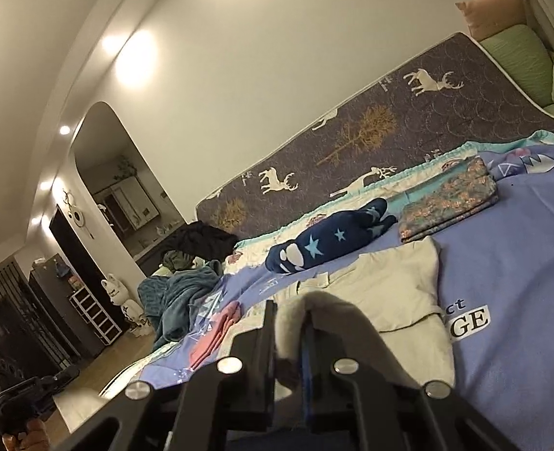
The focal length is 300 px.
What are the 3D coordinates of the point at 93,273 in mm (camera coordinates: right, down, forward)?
(-2655, 680, 3669)

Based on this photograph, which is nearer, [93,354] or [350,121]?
[350,121]

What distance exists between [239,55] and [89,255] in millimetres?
3144

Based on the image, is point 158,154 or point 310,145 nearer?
point 310,145

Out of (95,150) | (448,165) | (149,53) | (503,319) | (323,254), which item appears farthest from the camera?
(95,150)

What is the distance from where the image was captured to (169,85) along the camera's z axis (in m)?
1.878

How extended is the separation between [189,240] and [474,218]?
58.40 inches

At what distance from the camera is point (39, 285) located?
11.324 ft

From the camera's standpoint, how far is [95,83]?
2080 mm

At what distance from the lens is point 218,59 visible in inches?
65.40

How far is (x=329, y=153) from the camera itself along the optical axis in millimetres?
1418

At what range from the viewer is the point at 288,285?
710 mm

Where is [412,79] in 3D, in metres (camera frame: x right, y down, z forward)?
(0.629, -0.685, 1.170)

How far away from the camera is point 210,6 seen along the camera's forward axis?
1525 mm

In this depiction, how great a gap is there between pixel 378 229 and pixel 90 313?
179.85 inches

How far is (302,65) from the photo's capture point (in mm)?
1478

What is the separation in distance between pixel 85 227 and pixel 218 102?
2.569 meters

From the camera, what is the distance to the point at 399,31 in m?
1.186

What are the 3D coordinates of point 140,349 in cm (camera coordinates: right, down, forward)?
(-156.2, 139.6, 292.8)

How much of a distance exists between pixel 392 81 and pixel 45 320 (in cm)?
555.1

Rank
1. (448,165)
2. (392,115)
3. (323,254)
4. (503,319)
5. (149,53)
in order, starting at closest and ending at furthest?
(503,319) → (323,254) → (448,165) → (392,115) → (149,53)

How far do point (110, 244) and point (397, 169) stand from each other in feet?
10.377

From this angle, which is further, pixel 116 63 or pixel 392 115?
pixel 116 63
